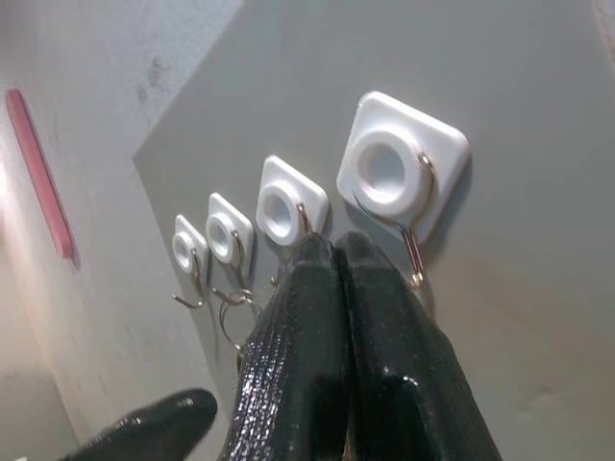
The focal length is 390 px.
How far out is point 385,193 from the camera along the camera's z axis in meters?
0.13

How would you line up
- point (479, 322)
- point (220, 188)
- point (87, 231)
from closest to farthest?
point (479, 322)
point (220, 188)
point (87, 231)

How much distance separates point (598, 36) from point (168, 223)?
278 mm

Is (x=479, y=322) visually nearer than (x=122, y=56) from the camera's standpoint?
Yes

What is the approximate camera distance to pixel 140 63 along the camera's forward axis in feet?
0.87

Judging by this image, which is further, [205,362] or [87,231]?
[87,231]

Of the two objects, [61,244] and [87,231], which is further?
[61,244]

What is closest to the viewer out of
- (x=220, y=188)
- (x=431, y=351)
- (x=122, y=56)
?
(x=431, y=351)

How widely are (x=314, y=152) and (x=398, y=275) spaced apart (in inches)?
3.48

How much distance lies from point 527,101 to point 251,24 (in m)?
0.12

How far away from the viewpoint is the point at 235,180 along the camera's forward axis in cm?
20.5

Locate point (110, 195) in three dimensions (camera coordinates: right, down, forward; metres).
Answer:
(-0.201, -0.032, 0.398)

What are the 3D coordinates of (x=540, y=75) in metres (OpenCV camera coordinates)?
(0.054, -0.035, 0.090)

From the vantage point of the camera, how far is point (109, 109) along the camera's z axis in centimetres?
33.4

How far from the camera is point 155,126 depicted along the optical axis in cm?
27.3

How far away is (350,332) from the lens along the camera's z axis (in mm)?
68

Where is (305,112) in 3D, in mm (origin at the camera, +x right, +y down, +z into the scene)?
(-1, -44, 152)

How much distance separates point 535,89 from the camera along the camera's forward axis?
0.300 feet

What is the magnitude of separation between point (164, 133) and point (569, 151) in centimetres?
23.9

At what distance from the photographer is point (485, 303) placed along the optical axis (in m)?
0.12

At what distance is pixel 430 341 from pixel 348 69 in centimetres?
9.9

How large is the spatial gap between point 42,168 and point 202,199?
0.54 m

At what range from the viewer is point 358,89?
0.424ft
